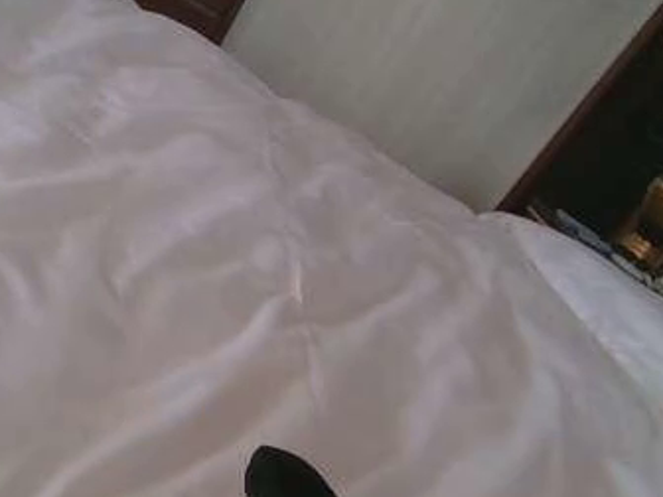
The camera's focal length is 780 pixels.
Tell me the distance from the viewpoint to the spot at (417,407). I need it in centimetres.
64.7cm
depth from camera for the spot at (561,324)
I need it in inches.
45.5in
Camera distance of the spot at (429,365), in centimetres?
73.9cm
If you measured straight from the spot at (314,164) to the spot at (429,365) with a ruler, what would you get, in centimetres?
44.8cm
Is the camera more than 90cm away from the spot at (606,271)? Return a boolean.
True
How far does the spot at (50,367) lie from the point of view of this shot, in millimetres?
414mm
